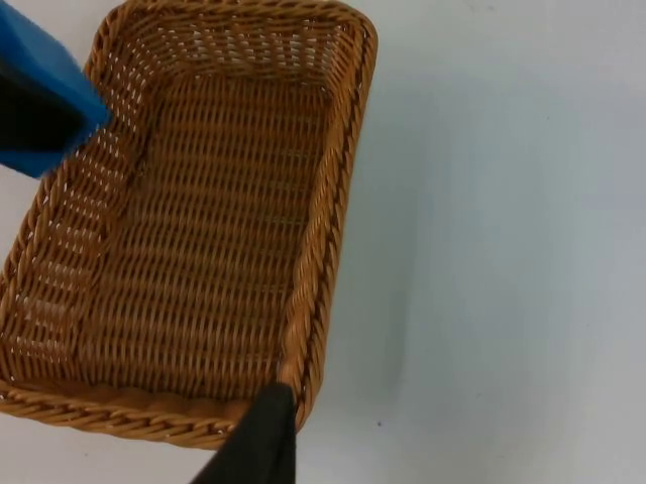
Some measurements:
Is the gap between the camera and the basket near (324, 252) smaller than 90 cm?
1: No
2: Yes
2: Yes
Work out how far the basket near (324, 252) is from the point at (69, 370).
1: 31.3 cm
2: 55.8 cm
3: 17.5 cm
3: 17.5 cm
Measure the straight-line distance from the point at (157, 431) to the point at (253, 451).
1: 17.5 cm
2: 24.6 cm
2: 24.6 cm
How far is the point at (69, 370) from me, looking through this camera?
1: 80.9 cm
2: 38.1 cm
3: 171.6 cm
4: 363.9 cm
2: 38.1 cm
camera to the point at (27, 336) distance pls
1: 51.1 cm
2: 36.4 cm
2: 36.4 cm
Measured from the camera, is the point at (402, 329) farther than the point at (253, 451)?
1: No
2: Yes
2: Yes
